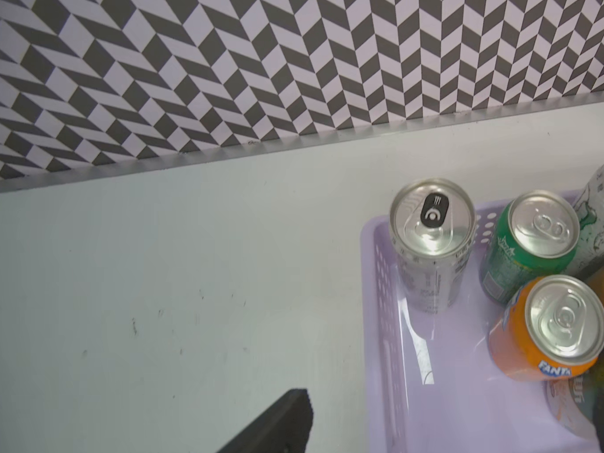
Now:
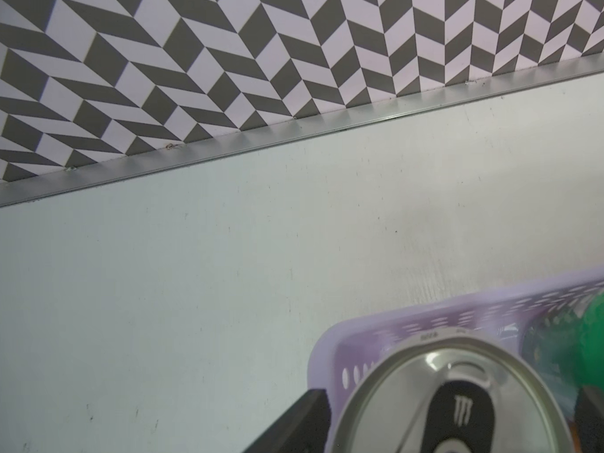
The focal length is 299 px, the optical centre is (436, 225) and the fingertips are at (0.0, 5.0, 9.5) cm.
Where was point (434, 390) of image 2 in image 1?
[427, 195]
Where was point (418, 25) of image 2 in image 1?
[424, 75]
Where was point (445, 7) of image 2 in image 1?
[441, 66]
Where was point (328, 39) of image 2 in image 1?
[367, 80]
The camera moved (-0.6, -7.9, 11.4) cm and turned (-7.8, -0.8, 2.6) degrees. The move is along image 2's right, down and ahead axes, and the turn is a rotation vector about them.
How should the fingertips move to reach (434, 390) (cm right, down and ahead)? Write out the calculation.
Match in image 1: (427, 195)
Lens distortion: small
Corrected for the turn = (427, 195) rotated by (7.8, 0.8, -2.6) degrees = (429, 153)
Parallax in y = 153 - 390 = -237 px
Pixels from centre = 153 - 225 = -72 px
Depth = (focal length · move down - pixels from centre · move ahead) / parallax = (299 · (-7.9) - (-72) · 11.4) / (-237) = (-2362.1 - (-820.8)) / (-237) = -1541.3 / (-237) = 6.5 cm
Right of the camera ≈ -0.1 cm
Down from the camera ≈ 3.4 cm
From the fingertips = (right, down, depth) - fingertips = (-0.1, 3.4, 6.5) - (0.0, 5.0, 9.5) = (-0.1, -1.6, -3.0) cm
Would the fingertips close on that exact spot? no
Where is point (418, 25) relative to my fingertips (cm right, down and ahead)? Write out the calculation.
Match in image 1: (424, 75)
Lens distortion: small
Corrected for the turn = (424, 75) rotated by (7.8, 0.8, -2.6) degrees = (419, 21)
Parallax in y = 21 - 25 = -4 px, too small to triangulate
Estimated depth ≈ 23.5 cm
Right of the camera ≈ -1.4 cm
Down from the camera ≈ -14.8 cm
From the fingertips = (right, down, depth) - fingertips = (-1.4, -14.8, 23.5) - (0.0, 5.0, 9.5) = (-1.4, -19.8, 14.0) cm
Would the fingertips close on that exact spot? no
